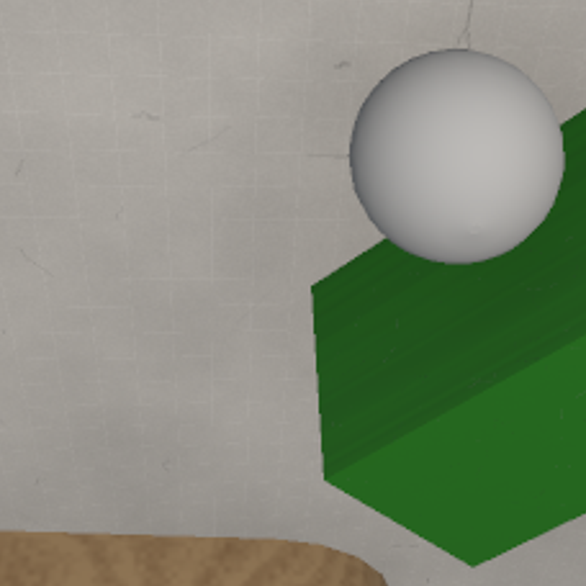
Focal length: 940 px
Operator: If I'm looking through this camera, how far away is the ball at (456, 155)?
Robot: 152 mm
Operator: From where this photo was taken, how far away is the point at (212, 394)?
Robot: 253 mm
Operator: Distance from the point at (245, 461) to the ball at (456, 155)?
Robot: 147 mm
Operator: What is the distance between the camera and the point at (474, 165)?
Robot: 152 mm
